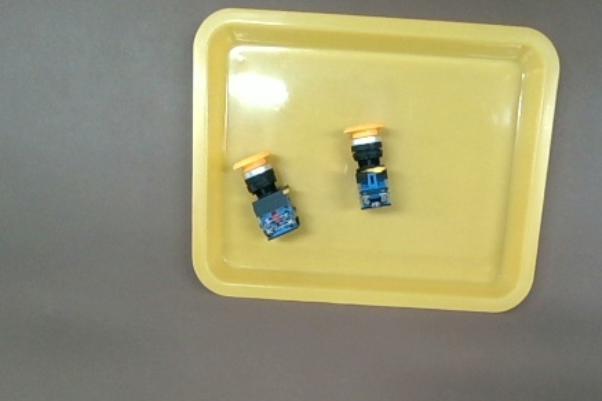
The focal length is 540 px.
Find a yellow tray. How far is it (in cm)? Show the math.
Position in the image: (463, 93)
Edge pixels: (193, 149), (546, 172)
Span in pixels = sqrt((546 - 193)^2 + (172 - 149)^2) = 354 px
True span ≈ 33.5 cm
Depth = focal length * true span / span in pixels = 540 * 33.5 / 354 = 51.1 cm
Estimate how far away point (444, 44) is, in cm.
49.0
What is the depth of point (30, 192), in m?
0.53
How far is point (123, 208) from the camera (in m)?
0.54
